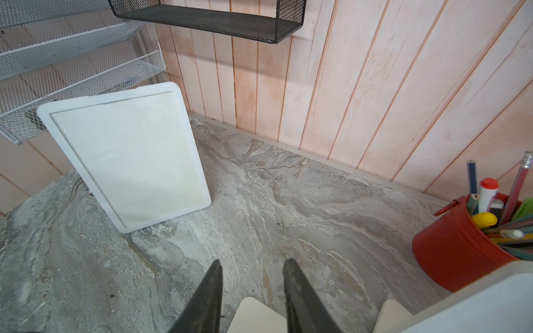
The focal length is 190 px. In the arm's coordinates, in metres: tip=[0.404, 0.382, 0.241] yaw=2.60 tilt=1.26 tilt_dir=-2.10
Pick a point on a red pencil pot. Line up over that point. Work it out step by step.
Red pencil pot: at (456, 254)
Spot straight below the gripper: (262, 332)
Offset right in the picture ≈ 0.272 m
Offset up in the picture ≈ 0.072 m
Picture right, in the arm's axes = (cos(yaw), sin(yaw)) = (cos(2.60), sin(2.60)) = (-0.857, 0.516)
Picture up, in the arm's axes = (-sin(yaw), cos(yaw)) = (-0.516, -0.857)
Move = offset right × picture right + offset up × picture up = 0.272 × (-0.857, 0.516) + 0.072 × (-0.516, -0.857) = (-0.270, 0.079) m
Target = tip + move = (0.404, 0.382) + (-0.270, 0.079) = (0.134, 0.461) m
Length of the move = √((-0.270)² + 0.079²) = 0.281 m
Lined up before moving (within 0.02 m)? 0.281 ≥ 0.02, so no
